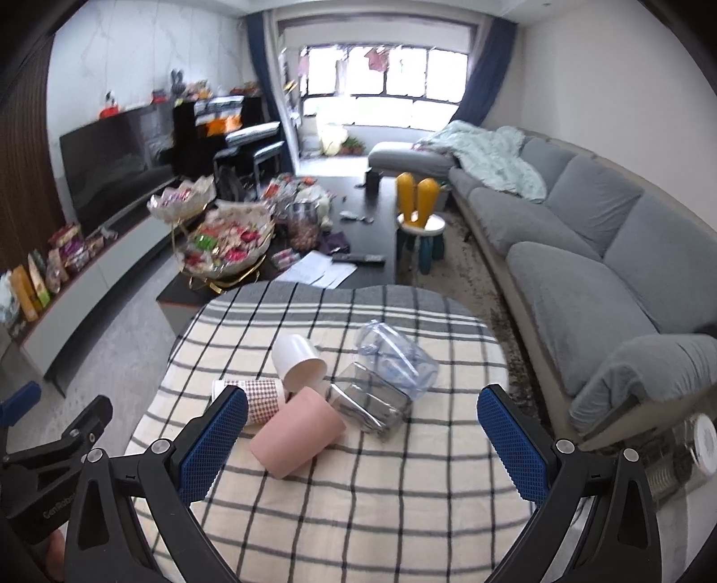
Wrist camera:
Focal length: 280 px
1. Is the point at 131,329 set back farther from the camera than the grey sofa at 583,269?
Yes.
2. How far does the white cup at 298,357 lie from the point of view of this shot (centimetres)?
35.0 centimetres.
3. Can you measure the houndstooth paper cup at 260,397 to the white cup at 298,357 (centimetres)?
7.3 centimetres.
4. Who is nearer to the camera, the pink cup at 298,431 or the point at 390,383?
The pink cup at 298,431.
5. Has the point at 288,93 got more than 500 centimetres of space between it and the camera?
No.
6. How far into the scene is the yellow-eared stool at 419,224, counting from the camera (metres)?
1.334 metres.
